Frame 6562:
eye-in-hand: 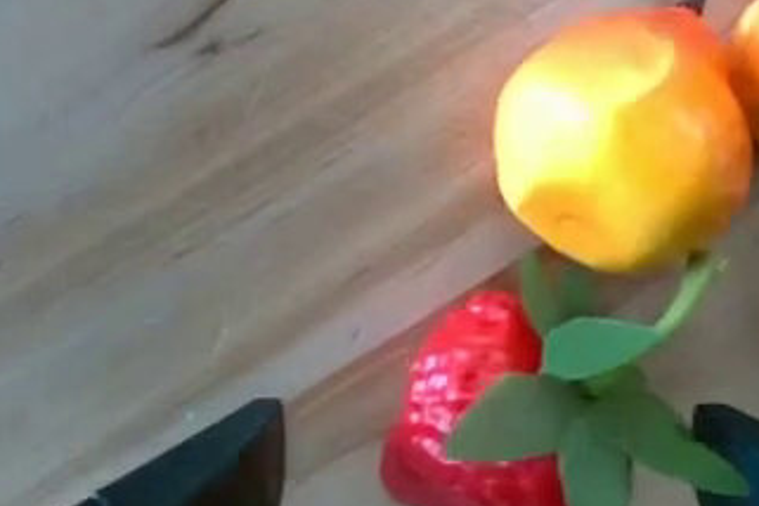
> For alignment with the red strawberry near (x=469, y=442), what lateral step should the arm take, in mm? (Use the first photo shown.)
3 mm left
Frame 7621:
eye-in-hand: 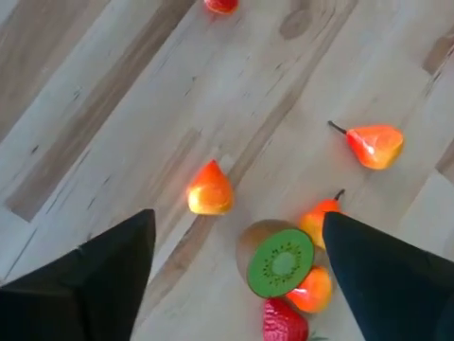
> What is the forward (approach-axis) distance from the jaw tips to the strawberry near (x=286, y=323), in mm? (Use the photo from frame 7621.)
57 mm
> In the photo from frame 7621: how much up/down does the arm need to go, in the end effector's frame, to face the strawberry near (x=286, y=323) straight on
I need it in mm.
105 mm down
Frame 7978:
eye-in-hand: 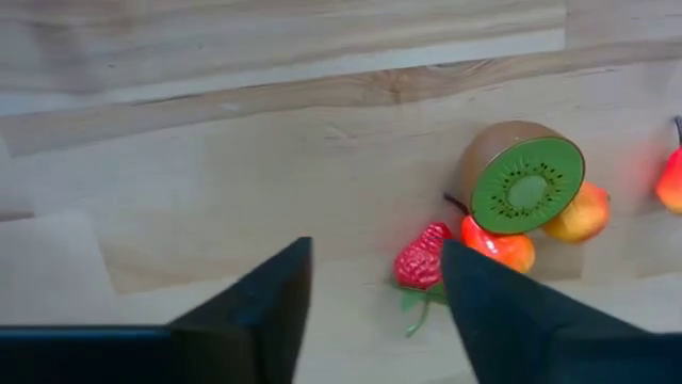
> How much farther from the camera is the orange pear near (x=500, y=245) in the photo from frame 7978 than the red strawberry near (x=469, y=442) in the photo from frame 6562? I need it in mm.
63 mm
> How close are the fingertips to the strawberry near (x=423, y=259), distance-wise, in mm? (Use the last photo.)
53 mm
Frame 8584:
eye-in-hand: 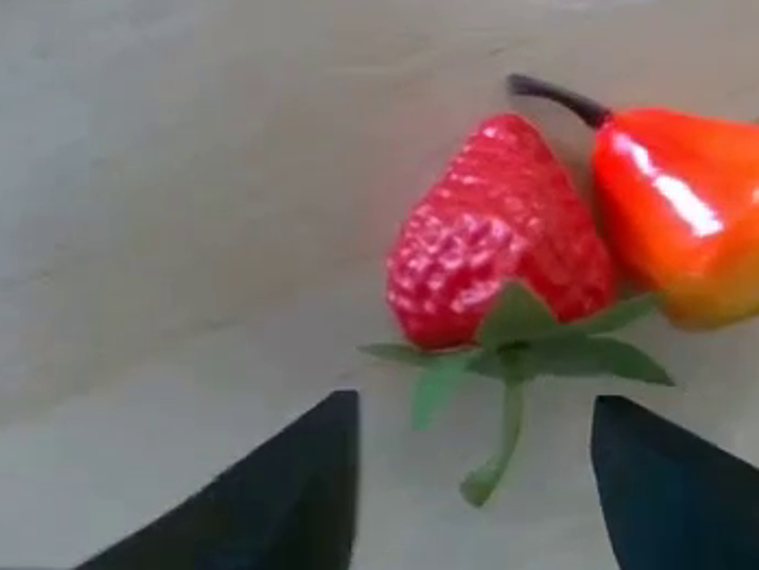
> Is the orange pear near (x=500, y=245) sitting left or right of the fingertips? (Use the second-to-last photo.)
right
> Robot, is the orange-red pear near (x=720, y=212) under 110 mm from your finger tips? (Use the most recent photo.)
yes
